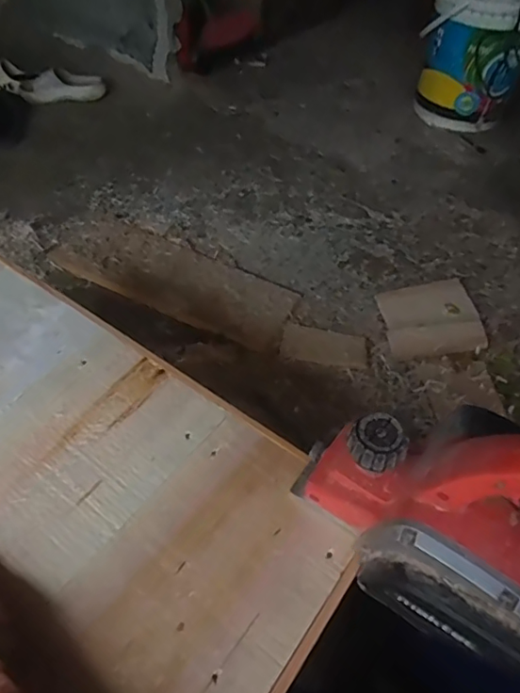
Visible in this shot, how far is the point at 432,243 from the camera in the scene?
1.207m

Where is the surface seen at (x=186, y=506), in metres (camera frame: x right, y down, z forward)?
(-0.059, 0.128, 0.428)

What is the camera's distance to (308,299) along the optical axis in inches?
42.40

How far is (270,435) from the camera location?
47.7cm

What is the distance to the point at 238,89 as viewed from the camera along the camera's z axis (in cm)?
164.1

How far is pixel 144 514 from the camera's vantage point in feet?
1.388

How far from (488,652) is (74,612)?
0.273m

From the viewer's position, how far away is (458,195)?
1311 mm

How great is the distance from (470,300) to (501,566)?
0.822m

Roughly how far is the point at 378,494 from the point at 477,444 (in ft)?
0.293

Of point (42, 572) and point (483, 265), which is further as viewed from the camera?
point (483, 265)

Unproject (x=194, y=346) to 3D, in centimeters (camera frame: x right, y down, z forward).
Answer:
(-12.0, -0.1, 97.4)

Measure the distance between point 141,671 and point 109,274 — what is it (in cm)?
82.1

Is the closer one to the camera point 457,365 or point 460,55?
point 457,365

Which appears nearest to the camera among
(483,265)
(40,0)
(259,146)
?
(483,265)

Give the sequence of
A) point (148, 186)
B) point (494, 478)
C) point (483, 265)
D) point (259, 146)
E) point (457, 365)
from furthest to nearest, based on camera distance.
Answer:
point (259, 146) > point (148, 186) > point (483, 265) > point (457, 365) > point (494, 478)

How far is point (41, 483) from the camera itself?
43.5 cm

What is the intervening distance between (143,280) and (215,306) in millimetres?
155

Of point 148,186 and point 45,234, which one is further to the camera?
point 148,186

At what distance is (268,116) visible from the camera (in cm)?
153.4

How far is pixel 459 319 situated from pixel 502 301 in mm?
151

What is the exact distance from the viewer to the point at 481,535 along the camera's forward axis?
337 millimetres

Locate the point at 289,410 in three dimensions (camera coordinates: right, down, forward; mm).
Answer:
(50, 107, 899)
